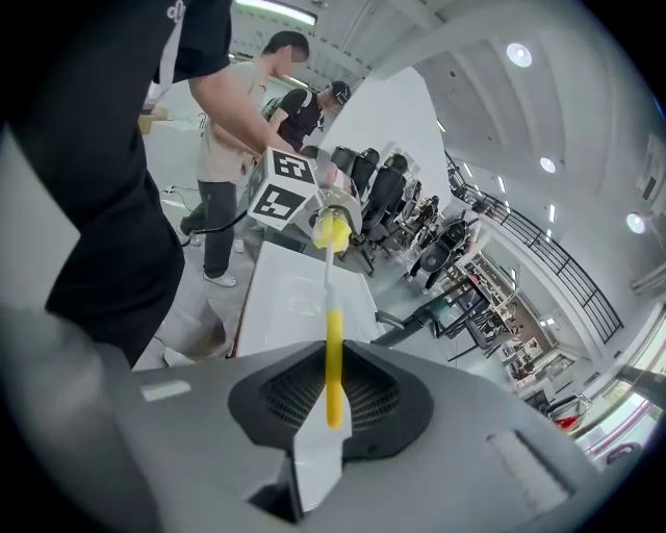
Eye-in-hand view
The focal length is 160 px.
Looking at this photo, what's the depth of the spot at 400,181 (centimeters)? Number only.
116.9
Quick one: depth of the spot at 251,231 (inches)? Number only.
57.7
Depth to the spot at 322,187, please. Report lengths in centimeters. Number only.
18.7
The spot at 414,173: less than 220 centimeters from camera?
no
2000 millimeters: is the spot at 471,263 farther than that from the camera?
yes
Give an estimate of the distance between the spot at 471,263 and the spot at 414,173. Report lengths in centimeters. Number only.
398.6
